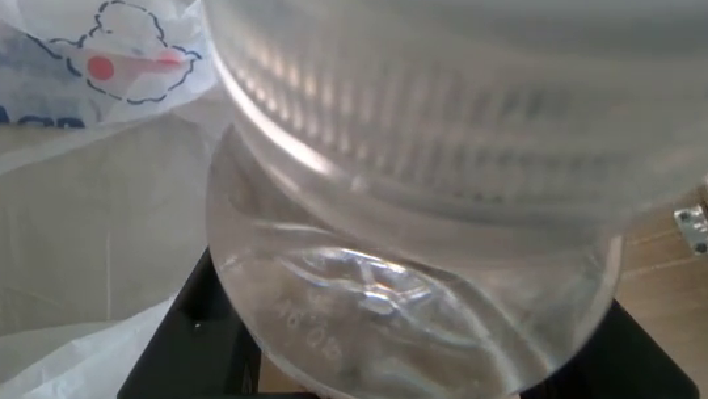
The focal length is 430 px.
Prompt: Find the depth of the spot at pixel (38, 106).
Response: 0.213 meters.

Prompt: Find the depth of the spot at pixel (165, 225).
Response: 0.237 meters.

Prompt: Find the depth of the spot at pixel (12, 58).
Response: 0.203 meters.

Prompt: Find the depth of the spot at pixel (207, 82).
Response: 0.264 meters.

